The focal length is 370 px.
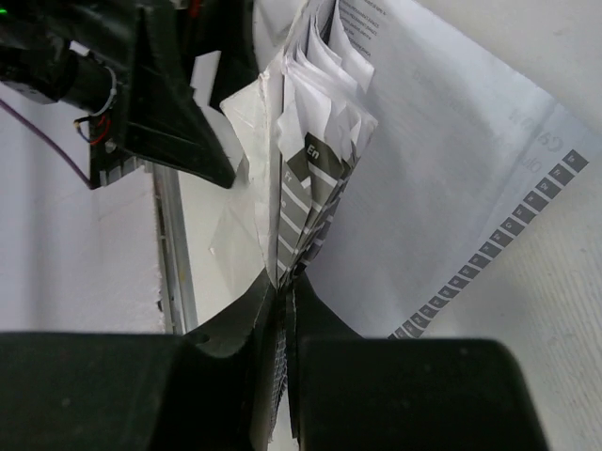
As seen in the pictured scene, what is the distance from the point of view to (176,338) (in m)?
0.034

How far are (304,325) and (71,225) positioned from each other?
519 millimetres

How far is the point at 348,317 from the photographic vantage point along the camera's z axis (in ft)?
0.874

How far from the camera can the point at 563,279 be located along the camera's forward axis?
217 mm

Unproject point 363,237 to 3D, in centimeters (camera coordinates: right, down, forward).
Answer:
(4.5, 0.5, 26.9)

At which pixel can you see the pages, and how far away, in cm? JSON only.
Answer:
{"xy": [315, 160], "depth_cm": 10.7}

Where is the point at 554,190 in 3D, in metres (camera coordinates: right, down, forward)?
(0.156, -0.025, 0.225)

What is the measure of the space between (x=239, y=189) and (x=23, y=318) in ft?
1.384

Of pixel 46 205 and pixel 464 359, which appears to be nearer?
pixel 464 359

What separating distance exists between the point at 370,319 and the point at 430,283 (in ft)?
0.160

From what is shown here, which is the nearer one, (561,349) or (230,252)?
(561,349)

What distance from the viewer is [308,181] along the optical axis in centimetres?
10.8

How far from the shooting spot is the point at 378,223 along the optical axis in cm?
26.5

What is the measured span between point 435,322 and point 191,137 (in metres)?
0.209

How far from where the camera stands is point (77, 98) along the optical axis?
434 millimetres

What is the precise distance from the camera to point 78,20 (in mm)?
253

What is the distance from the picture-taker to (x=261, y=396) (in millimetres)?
68
